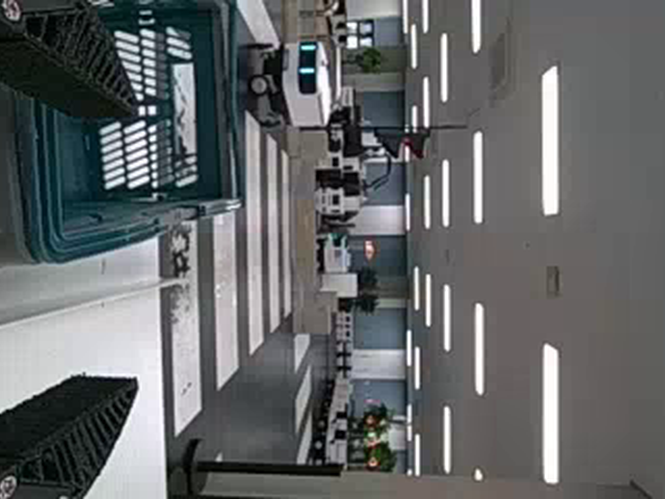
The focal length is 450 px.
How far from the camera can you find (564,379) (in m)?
3.832

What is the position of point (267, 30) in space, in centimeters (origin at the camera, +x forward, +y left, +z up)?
(501.4, 74.4, 247.6)

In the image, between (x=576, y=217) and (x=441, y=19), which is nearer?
(x=576, y=217)

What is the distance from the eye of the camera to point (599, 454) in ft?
10.769

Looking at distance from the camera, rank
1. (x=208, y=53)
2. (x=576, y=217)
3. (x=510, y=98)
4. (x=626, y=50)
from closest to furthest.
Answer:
1. (x=208, y=53)
2. (x=626, y=50)
3. (x=576, y=217)
4. (x=510, y=98)

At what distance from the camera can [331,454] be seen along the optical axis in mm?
8980

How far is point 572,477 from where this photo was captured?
3.665 meters

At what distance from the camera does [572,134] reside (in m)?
3.676

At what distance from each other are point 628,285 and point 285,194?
4.205 meters

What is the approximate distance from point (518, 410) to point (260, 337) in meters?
2.833

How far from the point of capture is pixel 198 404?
110.12 inches

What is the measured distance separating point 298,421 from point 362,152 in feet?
19.415

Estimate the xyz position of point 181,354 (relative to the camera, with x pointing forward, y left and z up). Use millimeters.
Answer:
(2533, 865, -602)

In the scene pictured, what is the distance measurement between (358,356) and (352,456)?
378.5 centimetres

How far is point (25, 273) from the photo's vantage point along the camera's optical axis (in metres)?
0.368

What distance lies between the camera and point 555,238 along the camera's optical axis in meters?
3.997

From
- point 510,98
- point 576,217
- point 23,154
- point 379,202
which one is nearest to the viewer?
point 23,154

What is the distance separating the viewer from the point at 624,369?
2.984 metres

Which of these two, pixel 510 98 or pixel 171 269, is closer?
pixel 171 269

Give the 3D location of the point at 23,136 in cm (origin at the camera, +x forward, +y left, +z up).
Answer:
(17.3, 12.5, 4.6)

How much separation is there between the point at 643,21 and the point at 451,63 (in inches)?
216.94

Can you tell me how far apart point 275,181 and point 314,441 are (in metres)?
5.929

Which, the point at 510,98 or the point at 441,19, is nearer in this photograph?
the point at 510,98
